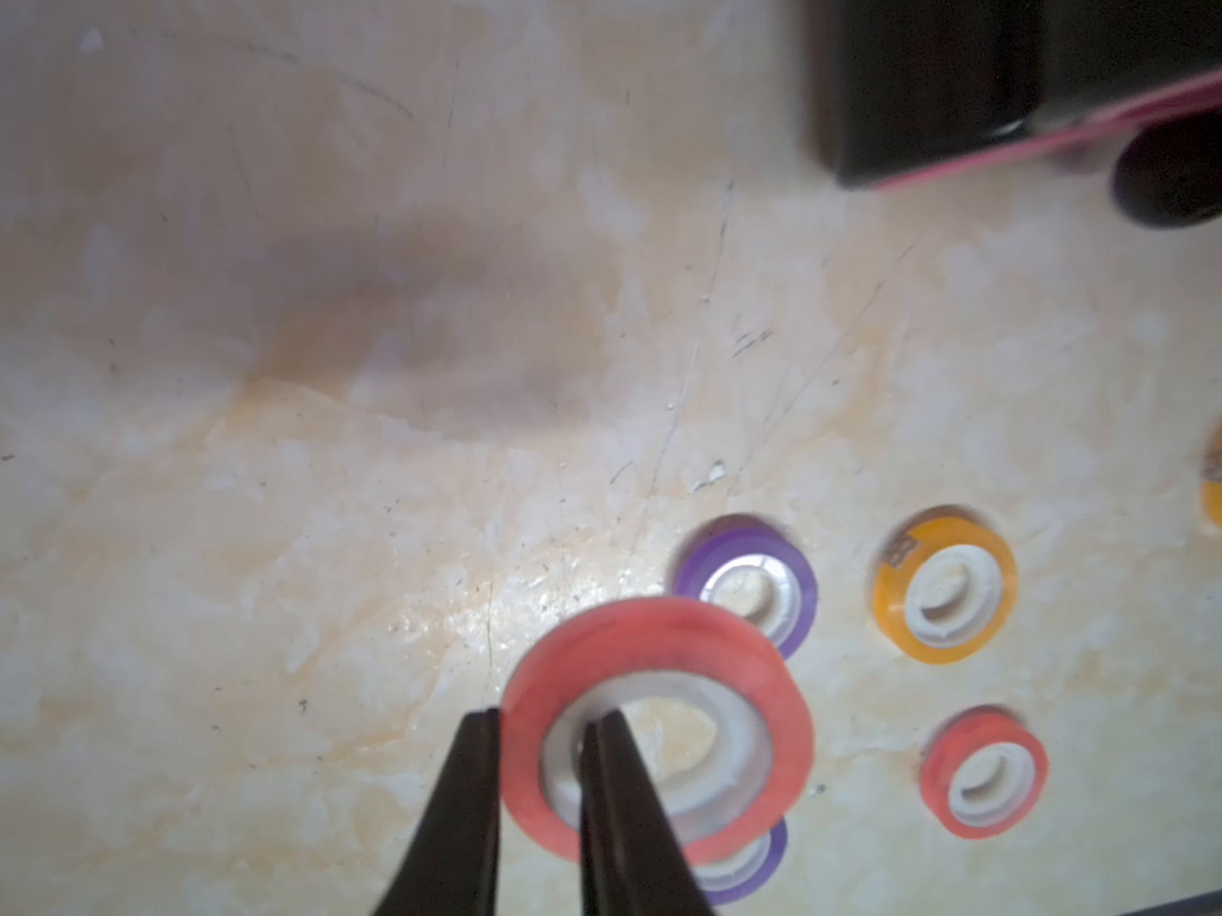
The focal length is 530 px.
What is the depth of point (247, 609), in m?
0.180
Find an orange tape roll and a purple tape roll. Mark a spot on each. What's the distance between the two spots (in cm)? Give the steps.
Orange tape roll: at (948, 579), depth ≈ 20.3 cm
Purple tape roll: at (753, 547), depth ≈ 18.8 cm
Offset in the image plane ≈ 8.3 cm
Depth offset = 20.3 − 18.8 = 1.5 cm
Distance = √(offset in the image plane² + depth offset²) = √(8.3² + 1.5²) = 8.4 cm
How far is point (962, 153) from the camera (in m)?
0.125
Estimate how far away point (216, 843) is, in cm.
19.8
